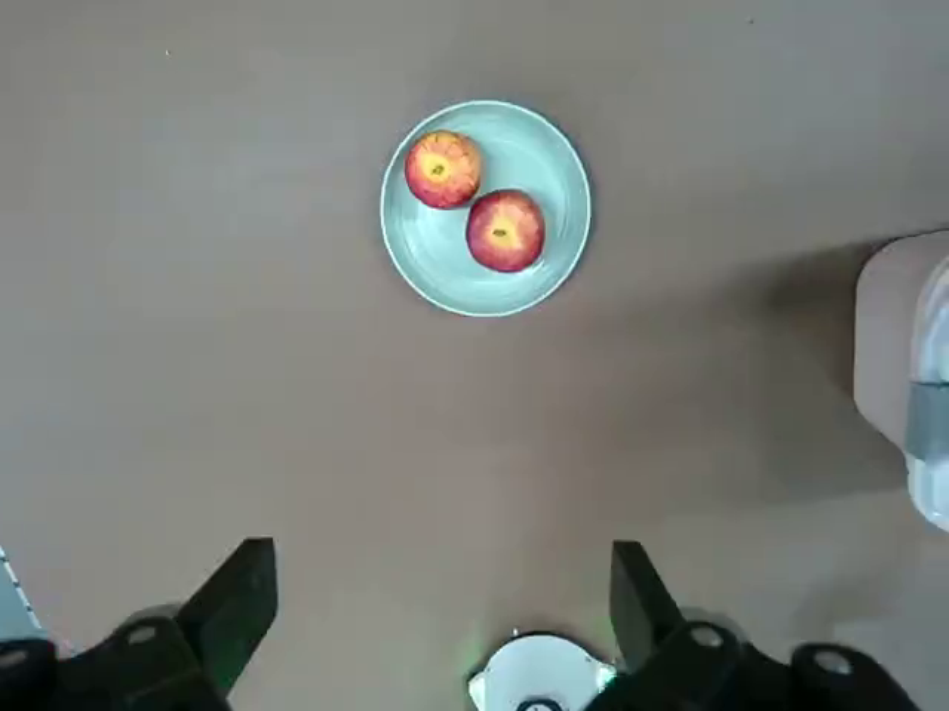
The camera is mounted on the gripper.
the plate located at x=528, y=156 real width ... 200 millimeters
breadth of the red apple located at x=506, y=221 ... 69 millimeters
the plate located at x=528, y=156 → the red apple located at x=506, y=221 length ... 85 millimeters
